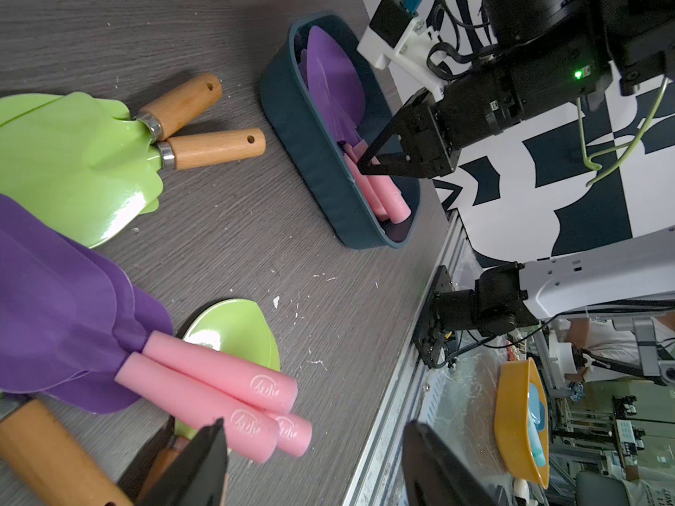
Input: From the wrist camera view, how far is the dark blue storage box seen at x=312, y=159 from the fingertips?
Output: around 27.1 cm
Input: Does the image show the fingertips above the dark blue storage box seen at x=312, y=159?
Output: no
